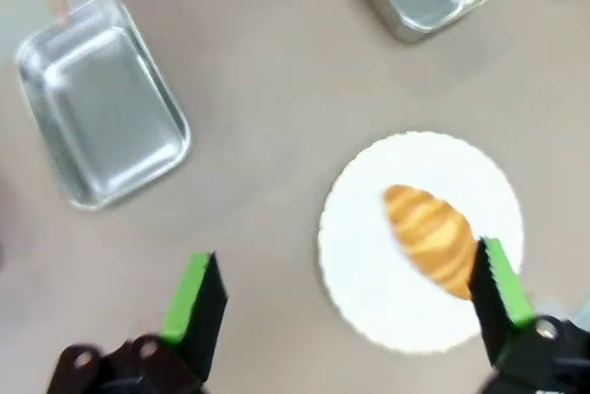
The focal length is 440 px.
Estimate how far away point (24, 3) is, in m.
1.32
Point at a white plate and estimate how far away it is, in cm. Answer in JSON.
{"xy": [376, 286], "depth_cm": 41.5}
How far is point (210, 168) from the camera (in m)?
0.42
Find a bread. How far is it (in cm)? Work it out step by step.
Position in the image: (432, 233)
Edge pixels: (410, 259), (462, 214)
Size in pixels = √((462 − 410)² + (259 − 214)²) = 69 px
Physical size ≈ 6.6 cm
Depth = focal length × physical size ÷ size in pixels = 440 × 6.6 ÷ 69 = 42.1 cm
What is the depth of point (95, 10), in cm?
38.8
